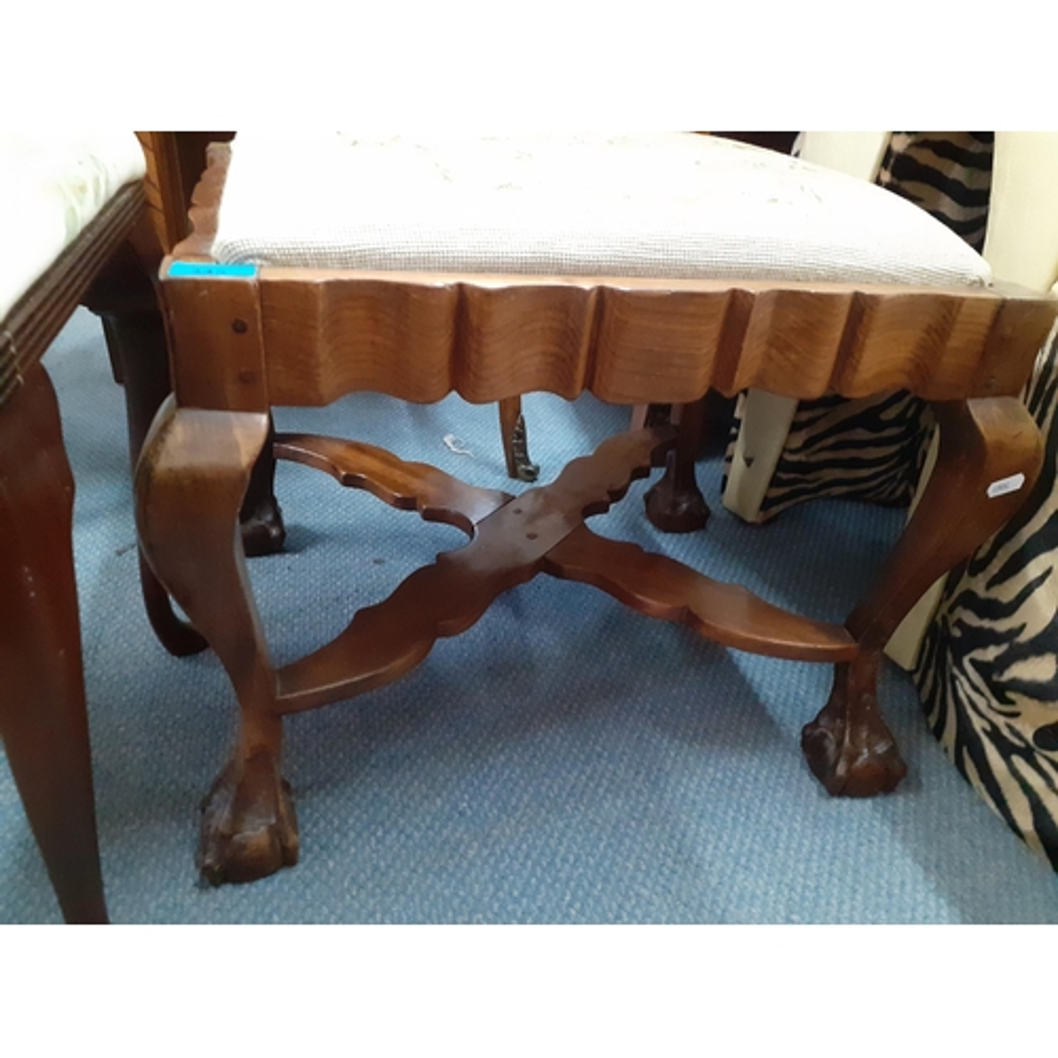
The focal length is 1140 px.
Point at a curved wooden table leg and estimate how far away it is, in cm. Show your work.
Pixel: (225, 618)
Edge pixels: (187, 411), (259, 877)
Size in the image = √((259 - 187)² + (877 - 411)²) = 472 px
True size ≈ 27.2 cm
Distance = focal length · true size / size in the image = 1140 · 27.2 / 472 = 65.7 cm
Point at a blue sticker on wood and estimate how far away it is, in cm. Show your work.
Pixel: (210, 271)
Edge pixels: (170, 269), (257, 271)
Size in the image = √((257 - 170)² + (271 - 269)²) = 87 px
True size ≈ 4.5 cm
Distance = focal length · true size / size in the image = 1140 · 4.5 / 87 = 59.0 cm
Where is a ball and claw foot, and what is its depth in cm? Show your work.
Pixel: (248, 824)
Edge pixels: (233, 881), (265, 754)
Size in the image = √((265 - 233)² + (881 - 754)²) = 131 px
True size ≈ 8.7 cm
Distance = focal length · true size / size in the image = 1140 · 8.7 / 131 = 75.7 cm
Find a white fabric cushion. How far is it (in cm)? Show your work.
Pixel: (576, 208)
Edge pixels: (227, 195), (989, 271)
Size in the image = √((989 - 227)² + (271 - 195)²) = 766 px
True size ≈ 43.3 cm
Distance = focal length · true size / size in the image = 1140 · 43.3 / 766 = 64.4 cm
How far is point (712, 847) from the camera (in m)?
0.81
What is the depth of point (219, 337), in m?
0.59
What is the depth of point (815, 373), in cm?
66.2
